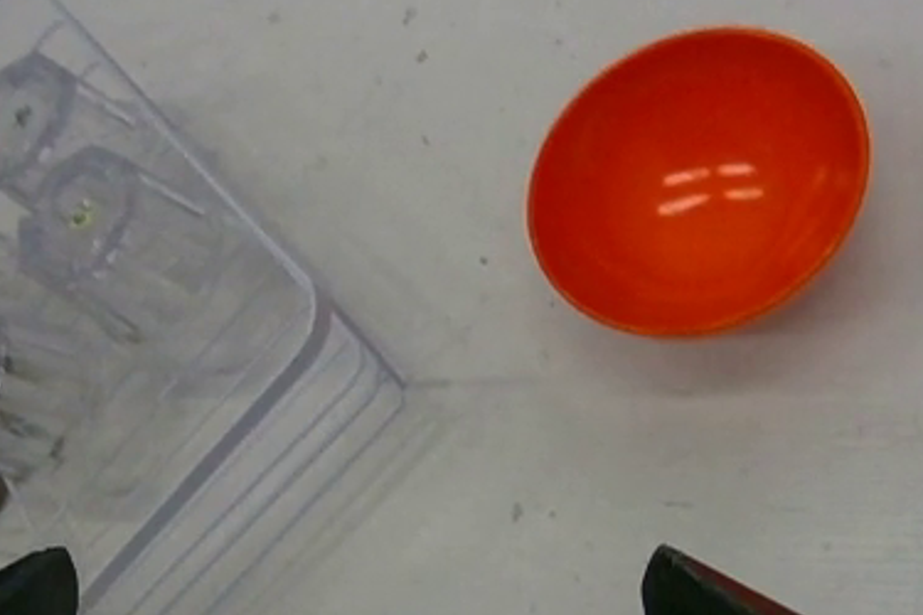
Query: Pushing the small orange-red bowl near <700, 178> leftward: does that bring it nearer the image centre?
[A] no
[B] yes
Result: [B]
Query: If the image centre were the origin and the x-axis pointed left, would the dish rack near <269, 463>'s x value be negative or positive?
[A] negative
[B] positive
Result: [B]
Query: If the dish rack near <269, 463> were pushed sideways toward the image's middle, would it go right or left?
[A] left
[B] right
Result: [B]
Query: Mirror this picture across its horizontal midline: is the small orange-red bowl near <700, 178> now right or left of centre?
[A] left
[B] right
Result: [B]
